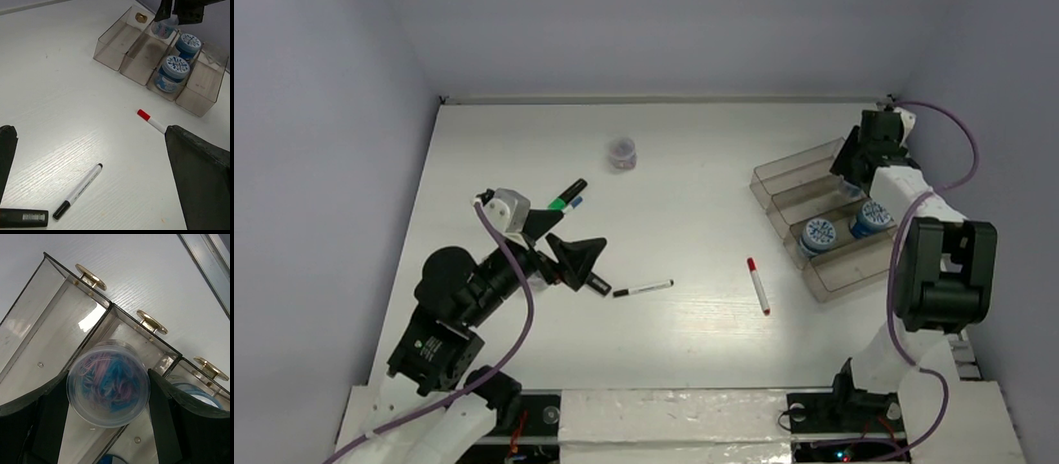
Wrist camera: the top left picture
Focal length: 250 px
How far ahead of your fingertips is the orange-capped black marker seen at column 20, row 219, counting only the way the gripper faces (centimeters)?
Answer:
Projected onto the approach axis, the distance from the fingertips to the orange-capped black marker seen at column 20, row 219 comes to 1.7 centimeters.
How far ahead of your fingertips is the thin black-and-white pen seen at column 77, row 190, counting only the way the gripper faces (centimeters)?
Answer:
Projected onto the approach axis, the distance from the fingertips to the thin black-and-white pen seen at column 77, row 190 comes to 6.9 centimeters.
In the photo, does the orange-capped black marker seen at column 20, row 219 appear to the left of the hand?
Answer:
yes
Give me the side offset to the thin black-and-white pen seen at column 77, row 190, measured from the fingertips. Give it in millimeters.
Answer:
Seen from the wrist camera, the thin black-and-white pen seen at column 77, row 190 is offset from the fingertips by 32 millimeters left.
